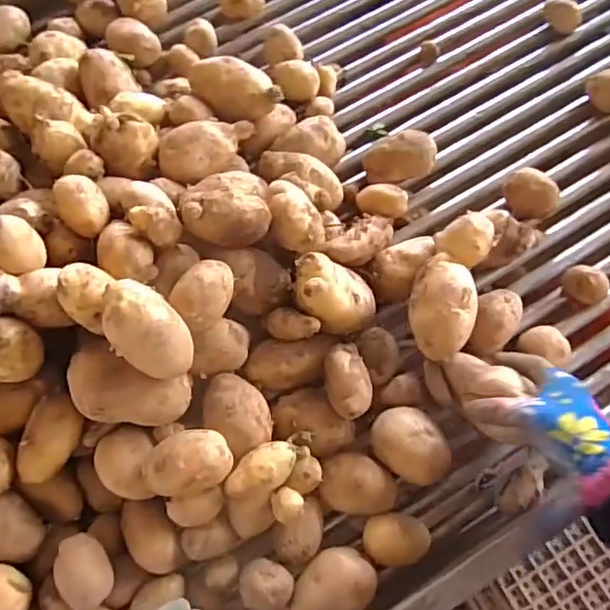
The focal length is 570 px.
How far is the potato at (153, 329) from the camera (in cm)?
50.9
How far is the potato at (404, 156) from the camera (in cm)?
72.3
